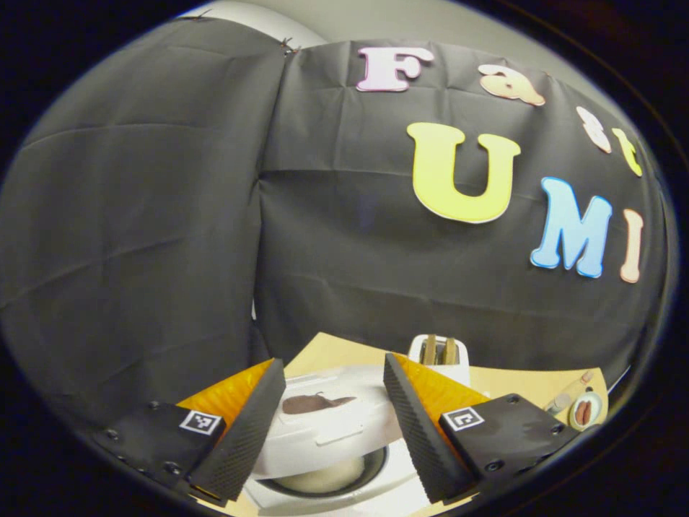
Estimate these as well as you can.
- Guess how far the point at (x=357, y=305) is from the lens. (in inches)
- 30.0 in
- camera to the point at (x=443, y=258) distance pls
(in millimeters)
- 642 mm
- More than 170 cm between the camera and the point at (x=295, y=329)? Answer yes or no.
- no
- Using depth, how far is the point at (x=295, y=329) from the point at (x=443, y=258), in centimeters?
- 63.3 cm
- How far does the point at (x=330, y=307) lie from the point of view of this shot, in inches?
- 31.4 in
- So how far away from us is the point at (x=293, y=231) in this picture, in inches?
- 30.4 in
